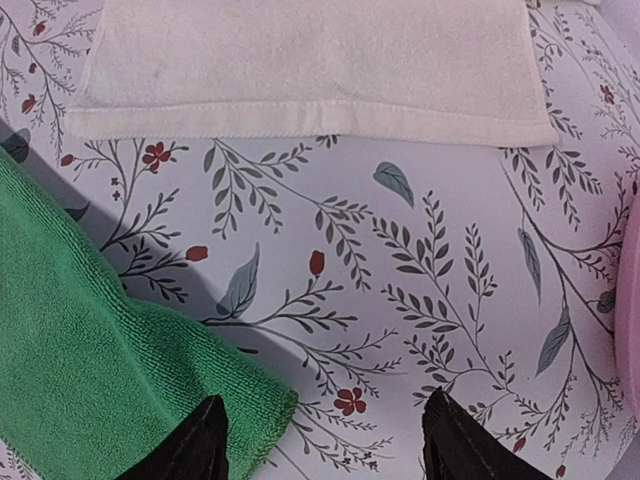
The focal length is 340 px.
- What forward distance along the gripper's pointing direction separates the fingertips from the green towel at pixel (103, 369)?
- Approximately 2.6 centimeters.
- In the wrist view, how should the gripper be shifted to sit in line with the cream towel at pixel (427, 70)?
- 5.0 centimeters to the right, then 9.8 centimeters up.
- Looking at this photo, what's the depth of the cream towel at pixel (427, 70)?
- Approximately 14.4 centimeters.
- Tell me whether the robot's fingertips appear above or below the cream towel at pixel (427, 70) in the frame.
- Below.
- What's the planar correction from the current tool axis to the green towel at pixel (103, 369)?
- 10.0 centimeters to the left, then 2.0 centimeters down.
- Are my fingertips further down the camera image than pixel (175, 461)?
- No.
